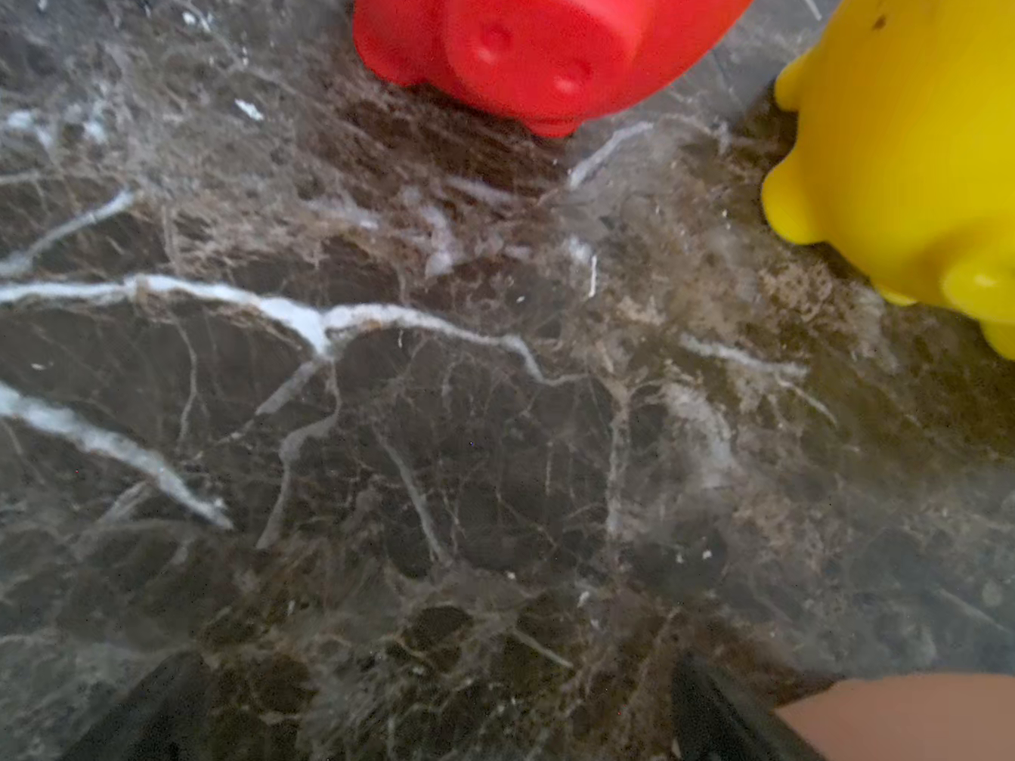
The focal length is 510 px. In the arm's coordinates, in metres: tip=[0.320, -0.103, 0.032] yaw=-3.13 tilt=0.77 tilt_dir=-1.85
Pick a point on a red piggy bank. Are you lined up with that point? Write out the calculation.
Red piggy bank: pixel (549, 30)
Spot straight below the gripper: (409, 655)
Offset right in the image ≈ 0.010 m
Offset up in the image ≈ 0.105 m
Image right, in the arm's axes = (cos(yaw), sin(yaw)) = (cos(-3.13), sin(-3.13)) = (-1.000, -0.012)
Image up, in the arm's axes = (-sin(yaw), cos(yaw)) = (0.012, -1.000)
Move = offset right × image right + offset up × image up = 0.010 × (-1.000, -0.012) + 0.105 × (0.012, -1.000) = (-0.009, -0.105) m
Goal = tip + move = (0.320, -0.103) + (-0.009, -0.105) = (0.311, -0.208) m
Distance to move = √((-0.009)² + (-0.105)²) = 0.105 m
Lined up (within 0.02 m)? 0.105 ≥ 0.02, so no
